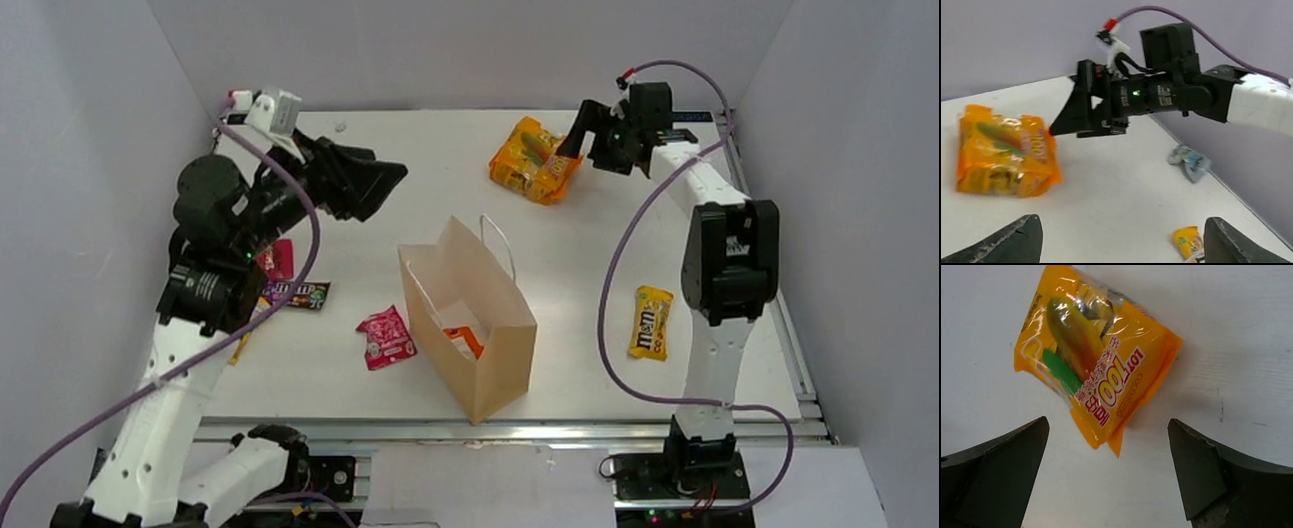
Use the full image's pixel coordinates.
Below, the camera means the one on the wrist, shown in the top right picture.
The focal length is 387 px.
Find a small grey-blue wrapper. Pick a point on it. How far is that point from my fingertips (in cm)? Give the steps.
Where the fingertips would meet: at (1120, 224), depth: about 14.9 cm
Small grey-blue wrapper: at (1189, 162), depth: about 85.2 cm
Ahead = object depth - fingertip depth = 85.2 - 14.9 = 70.3 cm
Right of the fingertips: about 12.7 cm
Down from the fingertips: about -5.8 cm
Total distance = sqrt(ahead^2 + right^2 + down^2) = sqrt(70.3^2 + 12.7^2 + (-5.8)^2) = 71.7 cm
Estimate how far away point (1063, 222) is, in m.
0.649
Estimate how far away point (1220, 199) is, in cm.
84.7
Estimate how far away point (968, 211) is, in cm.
59.4
